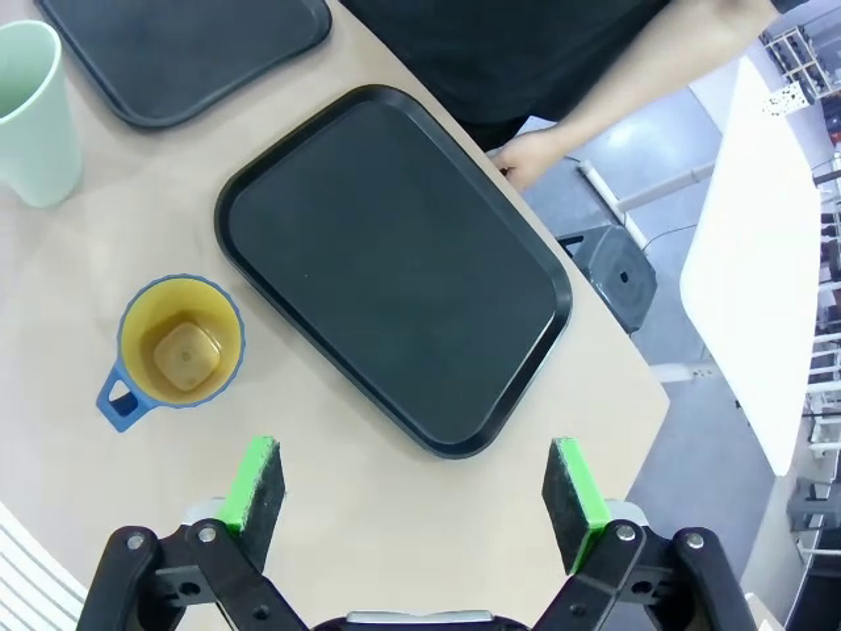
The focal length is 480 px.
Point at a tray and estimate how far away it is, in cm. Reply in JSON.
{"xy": [365, 226], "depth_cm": 44.3}
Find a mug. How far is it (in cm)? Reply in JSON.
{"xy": [181, 331], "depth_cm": 35.1}
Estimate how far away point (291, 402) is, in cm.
39.3
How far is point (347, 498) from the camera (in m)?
0.402
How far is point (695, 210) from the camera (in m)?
2.262
